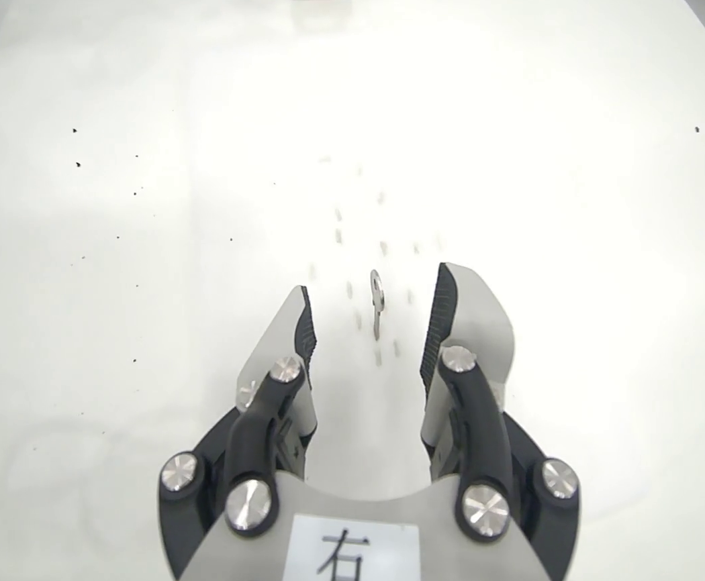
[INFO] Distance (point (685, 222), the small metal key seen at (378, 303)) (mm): 203
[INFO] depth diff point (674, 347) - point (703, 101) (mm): -51
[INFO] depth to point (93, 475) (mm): 144
